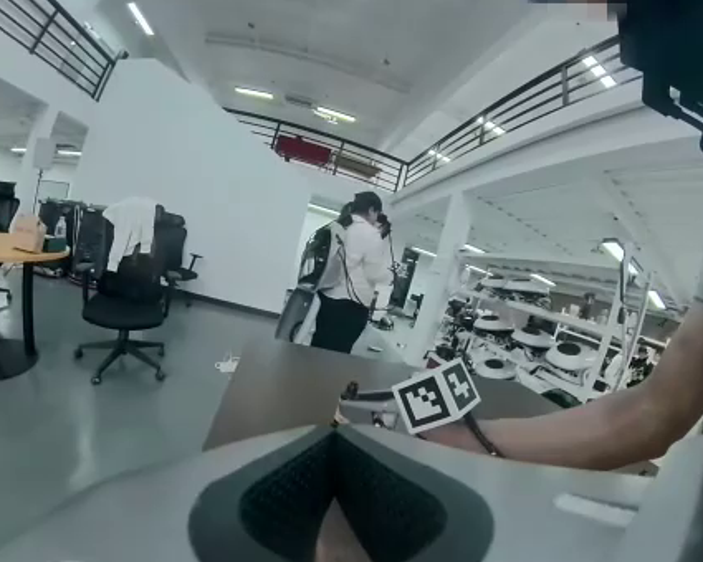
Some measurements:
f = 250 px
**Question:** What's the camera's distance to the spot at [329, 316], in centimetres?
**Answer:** 151

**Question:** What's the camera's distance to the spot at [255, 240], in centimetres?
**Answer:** 343

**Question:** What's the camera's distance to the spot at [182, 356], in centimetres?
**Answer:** 174

